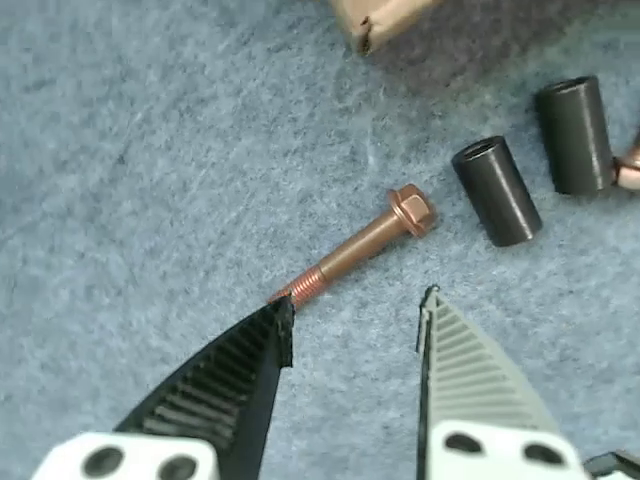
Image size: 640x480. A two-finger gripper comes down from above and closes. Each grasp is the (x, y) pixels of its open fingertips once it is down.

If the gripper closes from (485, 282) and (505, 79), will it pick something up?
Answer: Yes

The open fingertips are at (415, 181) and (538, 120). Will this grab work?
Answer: No

